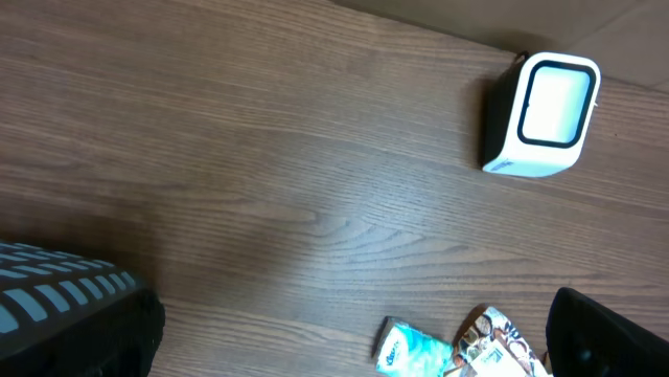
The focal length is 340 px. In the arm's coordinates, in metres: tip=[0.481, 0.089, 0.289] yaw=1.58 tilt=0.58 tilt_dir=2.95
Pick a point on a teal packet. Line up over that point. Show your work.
Teal packet: at (412, 355)
Spot straight below the gripper: (301, 246)
Error right in the image ≈ 0.120 m
Error up in the image ≈ -0.112 m
Image right, in the arm's axes = (cos(yaw), sin(yaw)) = (cos(1.58), sin(1.58)) = (-0.009, 1.000)
Image up, in the arm's axes = (-sin(yaw), cos(yaw)) = (-1.000, -0.009)
Move = error right · image right + error up · image up = 0.120 · (-0.009, 1.000) + (-0.112) · (-1.000, -0.009) = (0.111, 0.121) m
Goal = tip + move = (0.481, 0.089) + (0.111, 0.121) = (0.592, 0.210) m
Distance to move = √(0.111² + 0.121²) = 0.164 m
Lined up before moving (within 0.02 m)? 0.164 ≥ 0.02, so no
